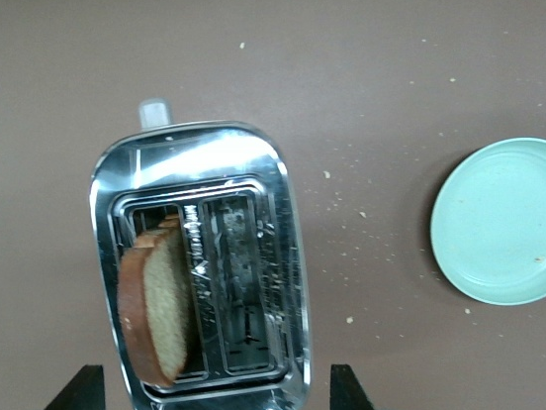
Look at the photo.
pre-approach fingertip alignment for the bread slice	Left 49 mm, up 15 mm.
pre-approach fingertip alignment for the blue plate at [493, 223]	Right 315 mm, up 42 mm.
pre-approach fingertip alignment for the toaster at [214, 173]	Left 10 mm, up 91 mm.
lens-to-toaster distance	275 mm.
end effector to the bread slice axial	97 mm.
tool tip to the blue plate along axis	304 mm.
